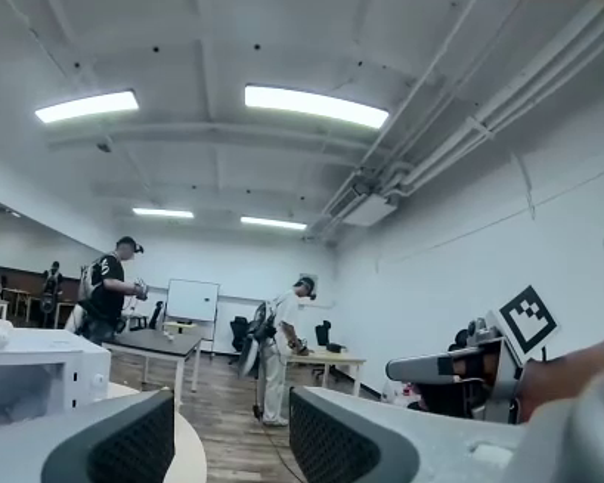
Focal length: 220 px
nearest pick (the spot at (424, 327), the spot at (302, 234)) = The spot at (424, 327).
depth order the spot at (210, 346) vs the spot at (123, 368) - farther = The spot at (210, 346).
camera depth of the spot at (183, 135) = 2.80 m.
